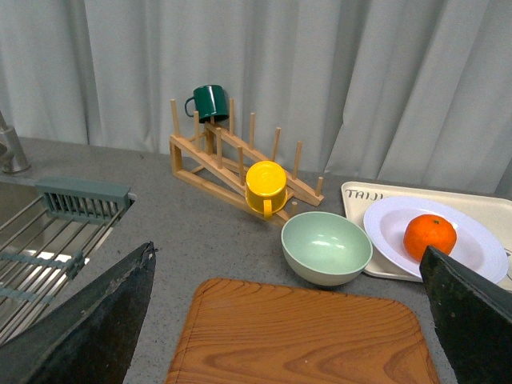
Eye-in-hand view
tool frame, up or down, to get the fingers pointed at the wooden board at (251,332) down
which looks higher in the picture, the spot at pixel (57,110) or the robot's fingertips the spot at pixel (57,110)
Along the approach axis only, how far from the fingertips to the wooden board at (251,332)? about 7.1 in
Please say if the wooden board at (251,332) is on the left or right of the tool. left
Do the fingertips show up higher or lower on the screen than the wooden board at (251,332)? higher
